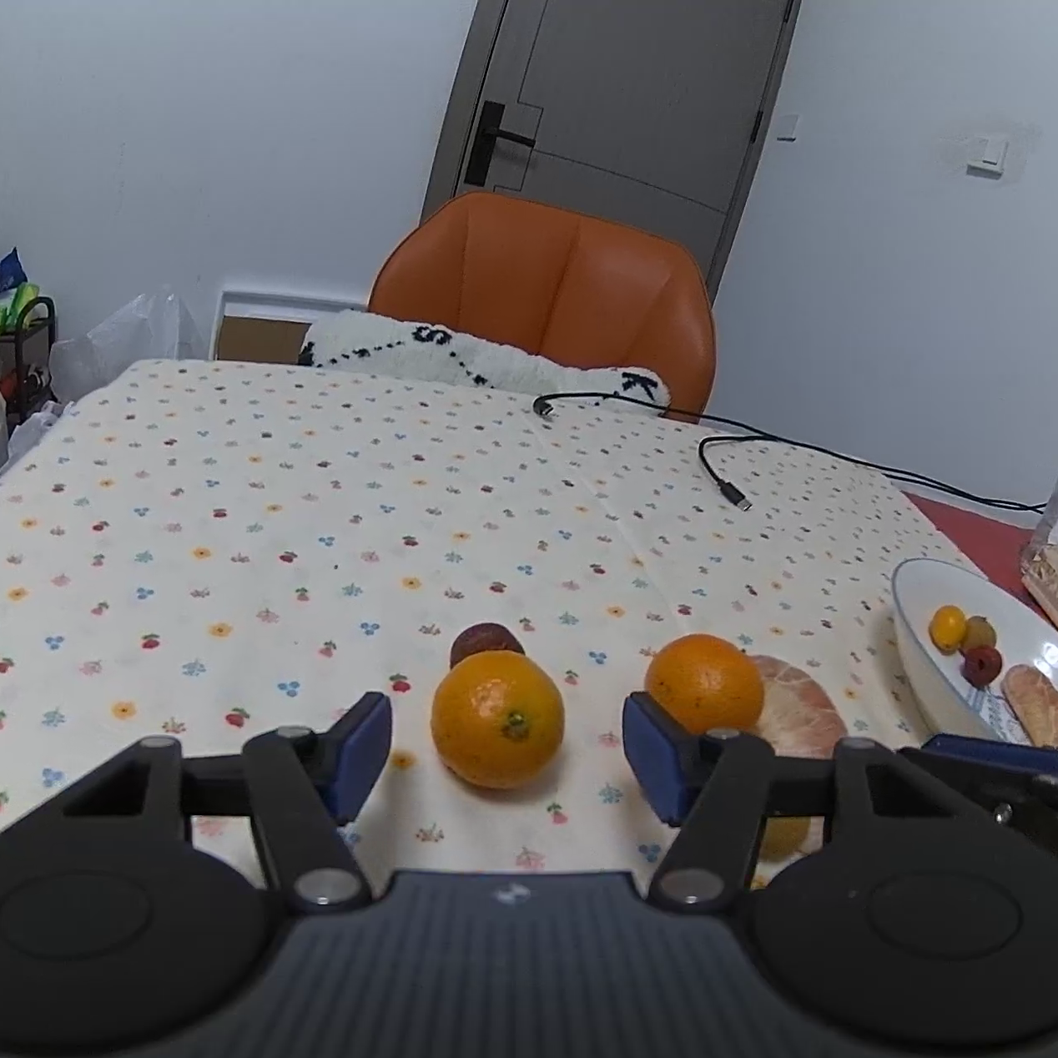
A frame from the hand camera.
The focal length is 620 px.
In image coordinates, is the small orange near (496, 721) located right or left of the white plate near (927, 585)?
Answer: left
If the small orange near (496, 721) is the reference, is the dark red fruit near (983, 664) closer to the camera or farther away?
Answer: farther
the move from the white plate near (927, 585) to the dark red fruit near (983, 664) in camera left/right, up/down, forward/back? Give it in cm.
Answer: 1.5 to the right / 4.4 down / 4.3 back
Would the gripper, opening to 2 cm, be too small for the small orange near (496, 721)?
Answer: yes
